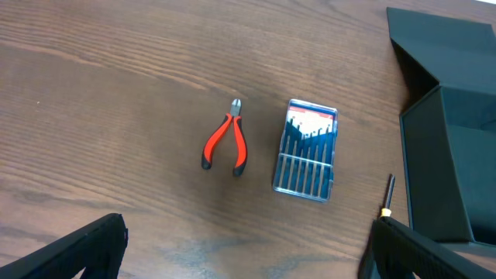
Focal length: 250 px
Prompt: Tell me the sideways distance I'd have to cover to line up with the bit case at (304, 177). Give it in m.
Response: right: 0.069

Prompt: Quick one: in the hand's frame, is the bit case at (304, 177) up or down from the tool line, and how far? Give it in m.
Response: down: 0.109

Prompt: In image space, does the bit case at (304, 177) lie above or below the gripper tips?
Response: above

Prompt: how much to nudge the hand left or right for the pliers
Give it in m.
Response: left: 0.022

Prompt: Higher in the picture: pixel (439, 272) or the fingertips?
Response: the fingertips

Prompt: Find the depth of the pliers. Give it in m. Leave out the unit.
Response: 0.344

